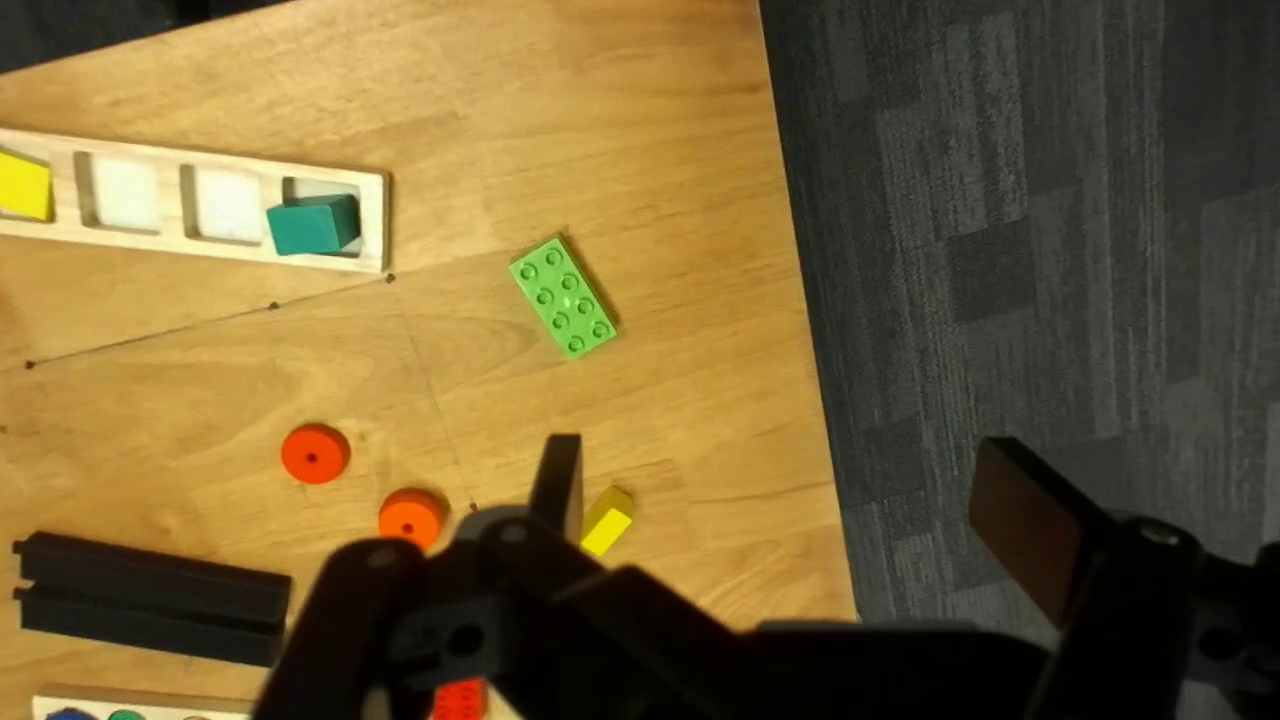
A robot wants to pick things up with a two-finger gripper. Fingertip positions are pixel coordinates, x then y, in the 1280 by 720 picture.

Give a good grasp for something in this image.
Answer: [[525, 316], [605, 268]]

